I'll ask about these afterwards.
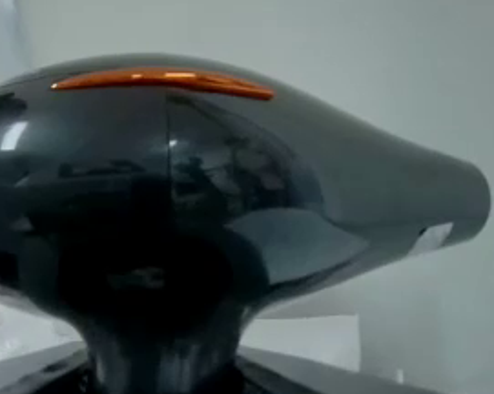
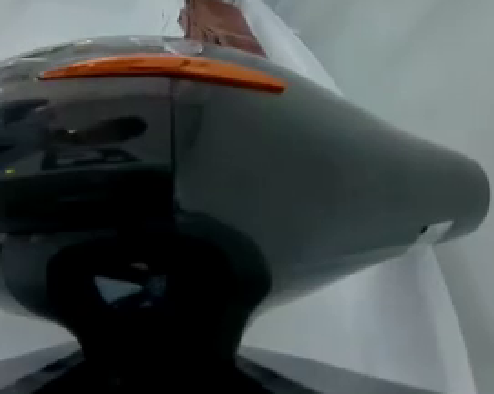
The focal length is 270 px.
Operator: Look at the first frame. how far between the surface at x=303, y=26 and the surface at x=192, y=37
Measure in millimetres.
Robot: 220
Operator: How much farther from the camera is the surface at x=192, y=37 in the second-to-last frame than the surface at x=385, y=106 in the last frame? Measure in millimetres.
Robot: 159
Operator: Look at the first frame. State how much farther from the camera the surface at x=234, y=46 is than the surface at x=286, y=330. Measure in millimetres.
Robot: 98
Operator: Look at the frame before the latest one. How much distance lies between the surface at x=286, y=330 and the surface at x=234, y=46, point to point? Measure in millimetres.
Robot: 505
